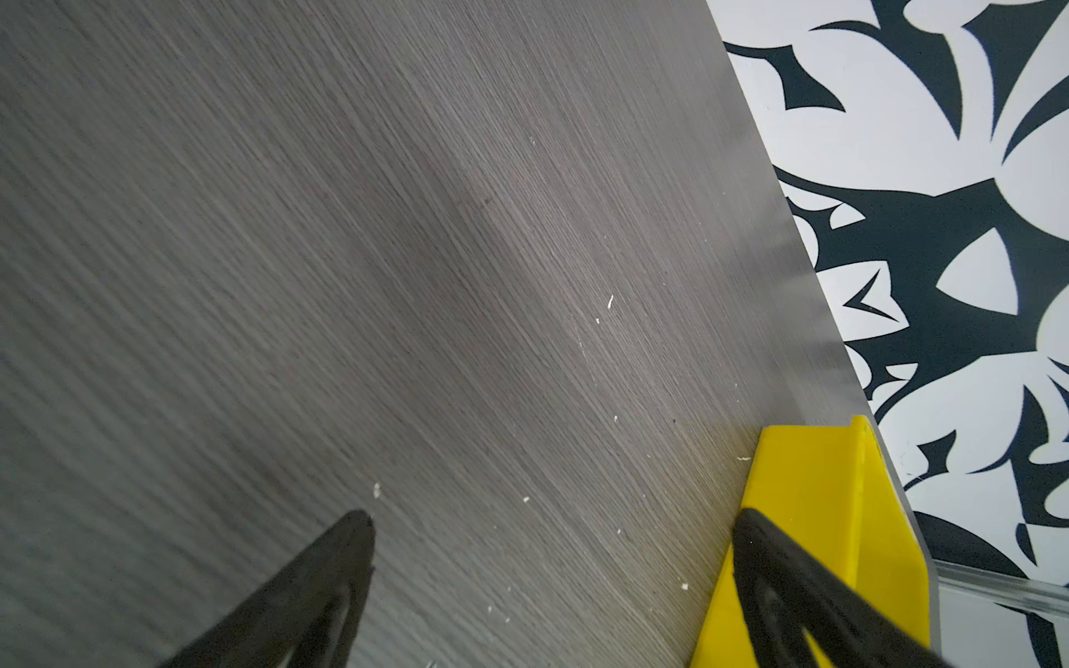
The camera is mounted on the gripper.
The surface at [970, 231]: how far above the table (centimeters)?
14.5
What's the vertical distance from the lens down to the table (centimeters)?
15.3
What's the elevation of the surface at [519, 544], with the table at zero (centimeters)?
0.0
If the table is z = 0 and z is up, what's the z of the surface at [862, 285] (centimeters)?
3.7
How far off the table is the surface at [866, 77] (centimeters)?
10.3
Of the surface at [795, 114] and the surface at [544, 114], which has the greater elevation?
surface at [795, 114]
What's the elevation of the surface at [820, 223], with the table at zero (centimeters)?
2.0
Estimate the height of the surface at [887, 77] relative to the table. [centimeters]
11.8
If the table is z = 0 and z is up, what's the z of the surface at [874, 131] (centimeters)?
9.6
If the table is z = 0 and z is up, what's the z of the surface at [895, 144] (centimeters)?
10.9
